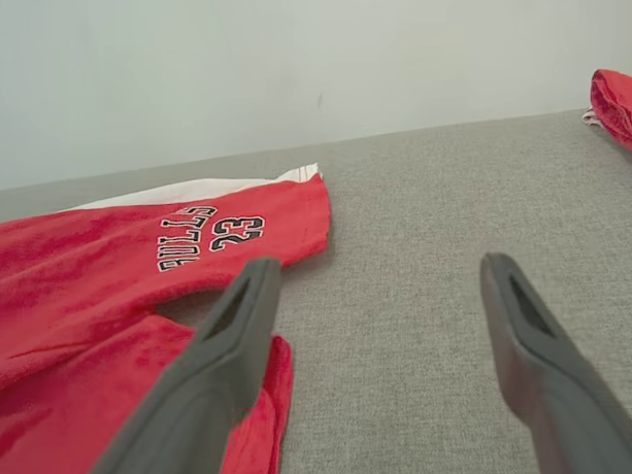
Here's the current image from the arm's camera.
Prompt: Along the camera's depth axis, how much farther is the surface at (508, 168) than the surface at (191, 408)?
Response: approx. 27.0 cm

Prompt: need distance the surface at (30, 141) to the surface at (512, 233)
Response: approx. 71.9 cm

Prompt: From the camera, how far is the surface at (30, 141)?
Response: approx. 76.8 cm

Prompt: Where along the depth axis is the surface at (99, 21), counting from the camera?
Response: approx. 65.4 cm

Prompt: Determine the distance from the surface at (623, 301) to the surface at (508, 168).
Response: approx. 15.0 cm

